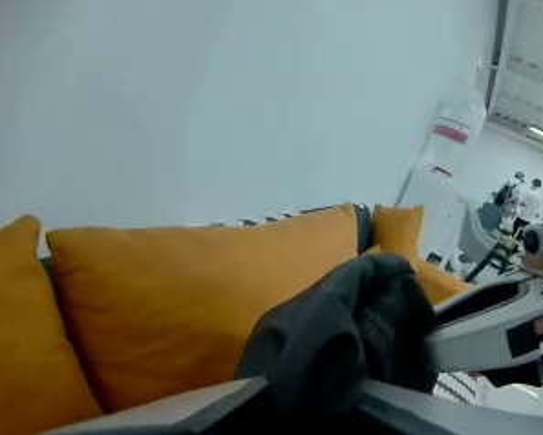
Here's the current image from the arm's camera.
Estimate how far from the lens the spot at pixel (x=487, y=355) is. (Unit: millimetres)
Around 120mm
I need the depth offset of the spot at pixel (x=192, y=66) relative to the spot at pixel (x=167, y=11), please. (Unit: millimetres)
Around 57mm
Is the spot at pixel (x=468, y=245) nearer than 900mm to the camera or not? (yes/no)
No
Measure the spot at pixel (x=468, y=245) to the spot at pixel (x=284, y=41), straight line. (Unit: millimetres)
Around 1440mm
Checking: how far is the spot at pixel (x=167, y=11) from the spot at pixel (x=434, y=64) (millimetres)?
Around 1193mm
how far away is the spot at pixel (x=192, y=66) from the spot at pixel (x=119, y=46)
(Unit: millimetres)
Around 94mm
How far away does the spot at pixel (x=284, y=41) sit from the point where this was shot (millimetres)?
Around 409mm
